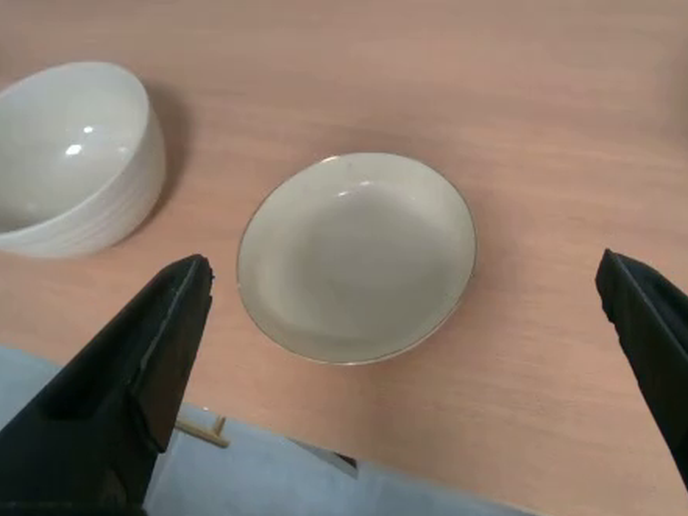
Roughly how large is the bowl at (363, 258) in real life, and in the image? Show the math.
Real size ≈ 14.8 cm
Edges: (239, 258), (475, 258)
Size in pixels = 475 − 239 = 236 px
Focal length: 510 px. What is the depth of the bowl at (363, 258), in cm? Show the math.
Distance from the camera = focal length × real size ÷ size in pixels = 510 × 14.8 ÷ 236 = 32.0 cm
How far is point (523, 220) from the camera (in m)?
0.32
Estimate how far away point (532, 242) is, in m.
0.32
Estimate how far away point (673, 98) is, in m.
0.36
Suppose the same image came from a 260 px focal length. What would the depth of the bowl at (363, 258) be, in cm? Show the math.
Distance from the camera = focal length × real size ÷ size in pixels = 260 × 14.8 ÷ 236 = 16.3 cm
